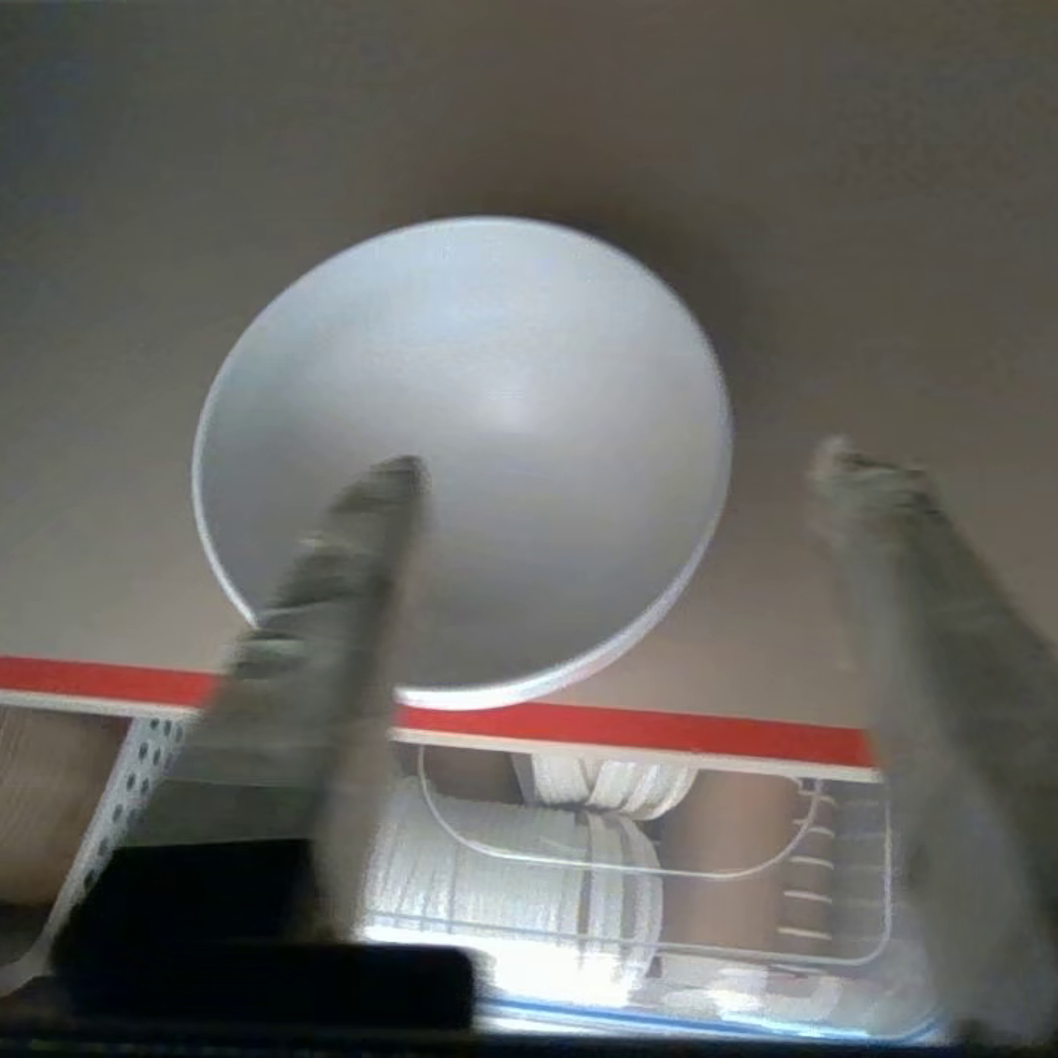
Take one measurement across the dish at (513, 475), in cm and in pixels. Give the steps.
True size ≈ 12.3 cm
Edges: (239, 338), (696, 568)
Size in the image = √((696 - 239)² + (568 - 338)²) = 512 px
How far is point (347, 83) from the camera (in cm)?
34.4
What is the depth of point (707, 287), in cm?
29.8
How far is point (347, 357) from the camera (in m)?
0.249
